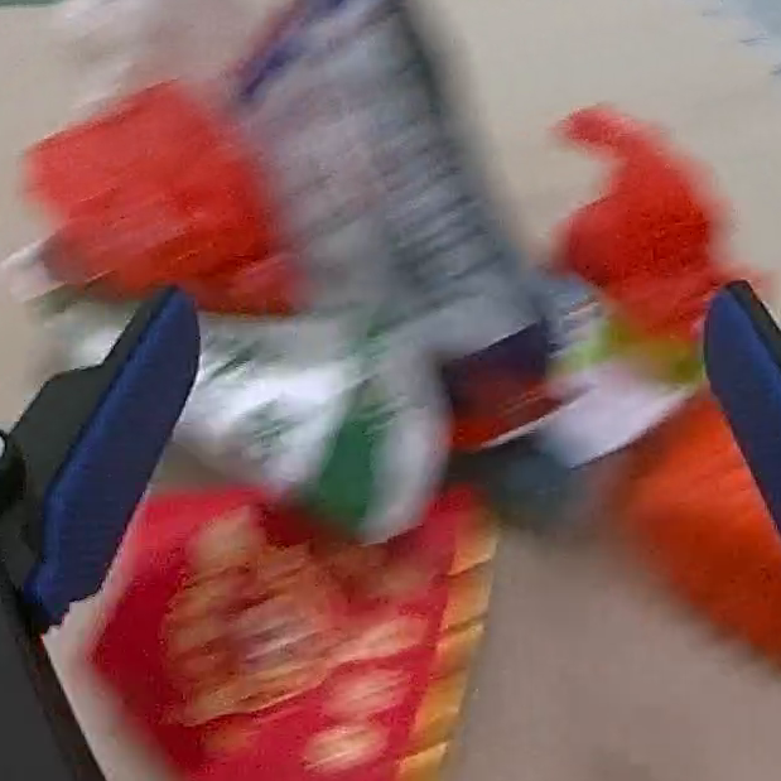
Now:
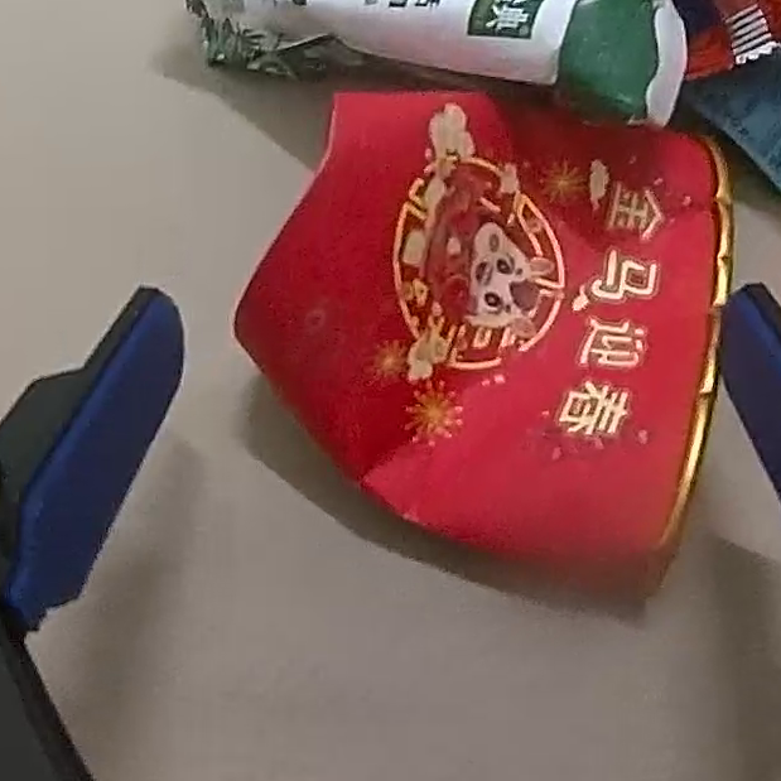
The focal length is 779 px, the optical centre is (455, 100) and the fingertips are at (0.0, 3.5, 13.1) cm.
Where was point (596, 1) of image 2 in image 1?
[337, 436]
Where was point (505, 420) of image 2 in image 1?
[283, 749]
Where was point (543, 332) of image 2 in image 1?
[313, 682]
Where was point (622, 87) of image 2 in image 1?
[357, 517]
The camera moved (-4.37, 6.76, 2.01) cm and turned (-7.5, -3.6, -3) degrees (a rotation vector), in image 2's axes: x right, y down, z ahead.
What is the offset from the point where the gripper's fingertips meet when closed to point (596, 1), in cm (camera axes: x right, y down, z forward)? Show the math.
In image 1: (337, 436)
Lens distortion: too large to triangulate
Depth ≈ 13.6 cm
Right of the camera = (x - centre x) · depth / focal length = (596 - 455) · 13.6 / 779 = 2.5 cm
Down from the camera = (y - centre y) · depth / focal length = (1 - 100) · 13.6 / 779 = -1.7 cm
From the fingertips = (right, down, depth) - fingertips = (2.5, -1.7, 13.6) - (0.0, 3.5, 13.1) = (2.5, -5.2, 0.5) cm
Is that point where the fingertips would close? no
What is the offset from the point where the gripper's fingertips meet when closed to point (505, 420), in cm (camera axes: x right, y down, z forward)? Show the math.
In image 1: (283, 749)
Lens distortion: too large to triangulate
Depth ≈ 11.6 cm
Right of the camera ≈ 0.8 cm
Down from the camera ≈ 5.1 cm
From the fingertips = (right, down, depth) - fingertips = (0.8, 5.1, 11.6) - (0.0, 3.5, 13.1) = (0.8, 1.6, -1.5) cm
Is that point where the fingertips would close? maybe
